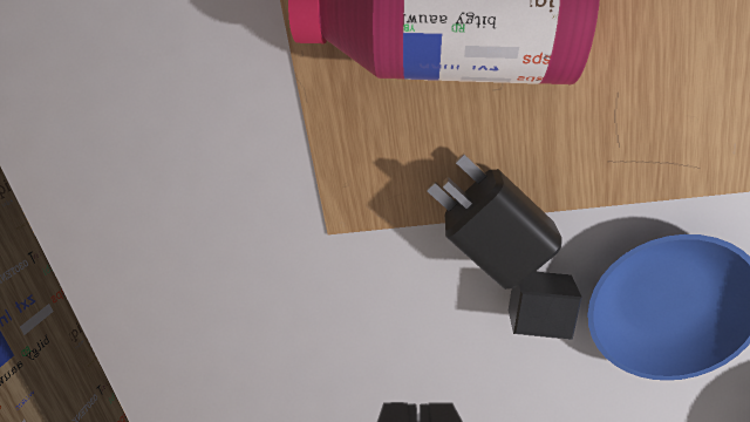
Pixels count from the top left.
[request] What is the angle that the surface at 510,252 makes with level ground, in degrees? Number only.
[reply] 0
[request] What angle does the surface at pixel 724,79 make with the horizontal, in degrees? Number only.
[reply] 0
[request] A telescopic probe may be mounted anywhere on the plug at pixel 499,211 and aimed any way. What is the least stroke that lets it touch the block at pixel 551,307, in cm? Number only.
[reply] 0.8
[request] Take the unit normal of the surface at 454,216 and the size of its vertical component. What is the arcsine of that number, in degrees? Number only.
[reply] 1
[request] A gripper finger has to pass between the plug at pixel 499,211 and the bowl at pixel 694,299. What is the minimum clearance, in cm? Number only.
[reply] 3.4
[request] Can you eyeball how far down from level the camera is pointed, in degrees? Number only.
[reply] 68
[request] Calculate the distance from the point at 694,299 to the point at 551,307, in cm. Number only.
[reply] 8.8
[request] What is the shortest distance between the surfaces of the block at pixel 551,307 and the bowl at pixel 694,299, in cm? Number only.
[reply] 0.7
